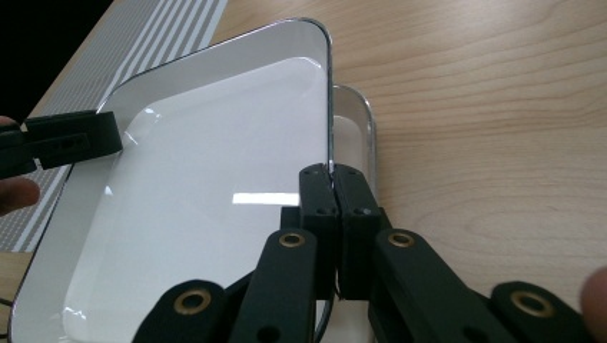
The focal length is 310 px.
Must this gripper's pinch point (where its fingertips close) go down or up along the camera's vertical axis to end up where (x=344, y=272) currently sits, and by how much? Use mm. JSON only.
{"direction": "down", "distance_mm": 18}

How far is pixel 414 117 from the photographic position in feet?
0.563

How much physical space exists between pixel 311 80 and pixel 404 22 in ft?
0.318

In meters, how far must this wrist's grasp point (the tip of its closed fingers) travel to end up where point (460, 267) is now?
0.066

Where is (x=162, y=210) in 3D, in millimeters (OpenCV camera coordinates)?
(-78, 22, 172)

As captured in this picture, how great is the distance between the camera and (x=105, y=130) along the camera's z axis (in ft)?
0.578

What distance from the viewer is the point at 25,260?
26.1 cm

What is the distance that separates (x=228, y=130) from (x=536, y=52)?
0.555 ft

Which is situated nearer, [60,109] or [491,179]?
[491,179]

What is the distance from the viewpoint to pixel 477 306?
0.166 ft

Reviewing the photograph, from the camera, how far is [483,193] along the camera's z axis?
0.449 feet

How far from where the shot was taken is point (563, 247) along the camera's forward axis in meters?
0.116

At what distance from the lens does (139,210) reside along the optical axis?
17.8 cm

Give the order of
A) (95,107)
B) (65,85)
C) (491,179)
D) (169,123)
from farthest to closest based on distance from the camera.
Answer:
1. (65,85)
2. (95,107)
3. (169,123)
4. (491,179)

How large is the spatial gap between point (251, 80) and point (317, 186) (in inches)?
4.66

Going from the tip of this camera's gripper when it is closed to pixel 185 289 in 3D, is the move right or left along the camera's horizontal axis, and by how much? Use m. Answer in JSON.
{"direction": "left", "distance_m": 0.030}

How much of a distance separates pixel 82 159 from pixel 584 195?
0.237 metres

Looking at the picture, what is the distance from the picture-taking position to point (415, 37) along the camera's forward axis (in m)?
0.202

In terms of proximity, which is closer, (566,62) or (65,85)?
(566,62)

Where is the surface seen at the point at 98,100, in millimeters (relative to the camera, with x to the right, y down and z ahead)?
(-243, -84, 367)

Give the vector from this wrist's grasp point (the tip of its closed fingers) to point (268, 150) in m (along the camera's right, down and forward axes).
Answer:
(-0.026, -0.017, 0.047)

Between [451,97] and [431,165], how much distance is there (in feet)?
0.141

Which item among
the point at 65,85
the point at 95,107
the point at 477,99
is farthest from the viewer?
the point at 65,85

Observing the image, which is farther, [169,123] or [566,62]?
[169,123]

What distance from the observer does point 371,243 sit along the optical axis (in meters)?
0.074

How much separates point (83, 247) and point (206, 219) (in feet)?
0.292

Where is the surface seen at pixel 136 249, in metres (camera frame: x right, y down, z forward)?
(-0.090, 0.042, 0.167)
